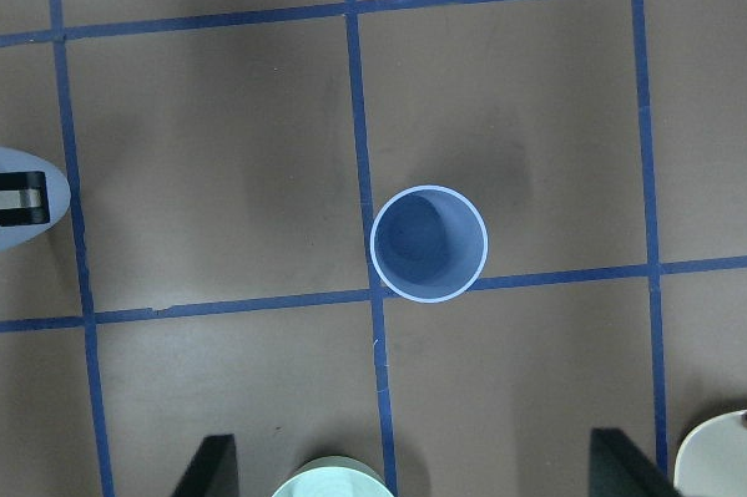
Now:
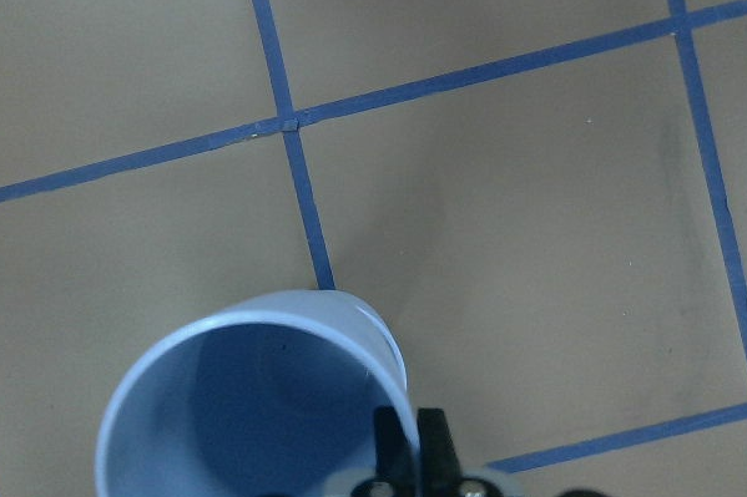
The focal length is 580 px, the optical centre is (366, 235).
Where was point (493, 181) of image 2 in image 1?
[201, 101]
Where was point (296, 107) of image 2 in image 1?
[65, 25]
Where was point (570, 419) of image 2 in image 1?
[235, 282]
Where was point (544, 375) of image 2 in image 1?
[220, 248]
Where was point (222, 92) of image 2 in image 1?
[12, 6]
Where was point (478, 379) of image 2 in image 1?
[172, 244]
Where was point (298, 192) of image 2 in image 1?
[58, 88]
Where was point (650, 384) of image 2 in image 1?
[295, 265]
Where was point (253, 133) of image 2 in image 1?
[31, 39]
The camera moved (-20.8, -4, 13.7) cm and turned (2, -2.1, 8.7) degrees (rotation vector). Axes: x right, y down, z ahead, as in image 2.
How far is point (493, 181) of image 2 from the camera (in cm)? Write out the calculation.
In image 1: (201, 101)
Lens distortion: small
Corrected for the turn = (201, 101) rotated by (-2, 2.1, -8.7) degrees = (208, 148)
Parallax in x = 208 - 493 = -285 px
Pixels from centre = 208 - 366 = -158 px
Depth = (focal length * move right - pixels from centre * move ahead) / parallax = (580 * (-20.8) - (-158) * 13.7) / (-285) = (-12064 - (-2164.6)) / (-285) = -9899.4 / (-285) = 34.7 cm
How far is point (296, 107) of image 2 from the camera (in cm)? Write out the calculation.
In image 1: (65, 25)
Lens distortion: small
Corrected for the turn = (65, 25) rotated by (-2, 2.1, -8.7) degrees = (69, 96)
Parallax in x = 69 - 296 = -227 px
Pixels from centre = 69 - 366 = -297 px
Depth = (focal length * move right - pixels from centre * move ahead) / parallax = (580 * (-20.8) - (-297) * 13.7) / (-227) = (-12064 - (-4068.9)) / (-227) = -7995.1 / (-227) = 35.2 cm
